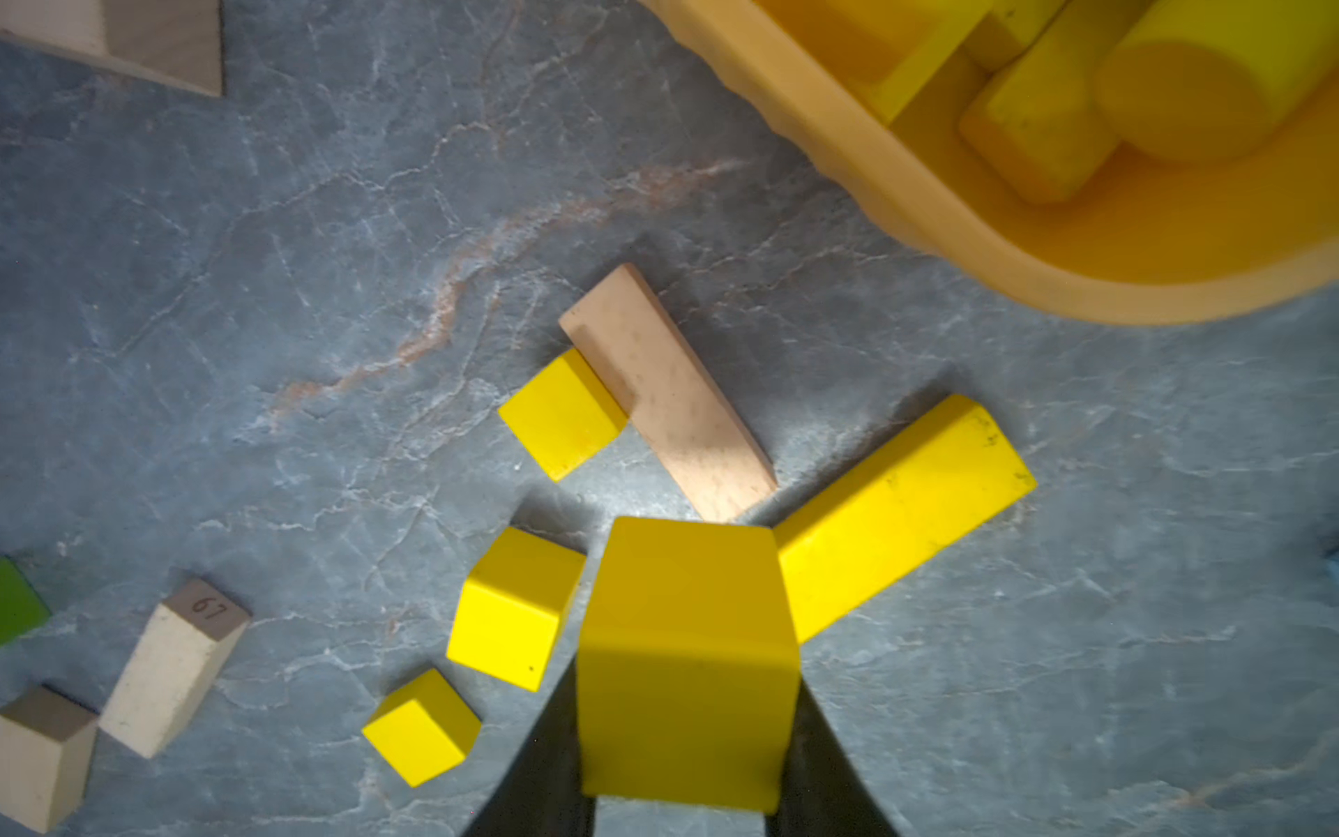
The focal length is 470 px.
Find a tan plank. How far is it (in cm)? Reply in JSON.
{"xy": [667, 398], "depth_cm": 13.4}
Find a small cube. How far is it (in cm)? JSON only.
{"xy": [561, 413], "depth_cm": 12.7}
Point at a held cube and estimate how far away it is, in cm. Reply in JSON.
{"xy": [687, 623], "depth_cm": 6.9}
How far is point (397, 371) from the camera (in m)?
0.154
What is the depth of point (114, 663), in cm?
19.9
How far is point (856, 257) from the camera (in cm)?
13.4
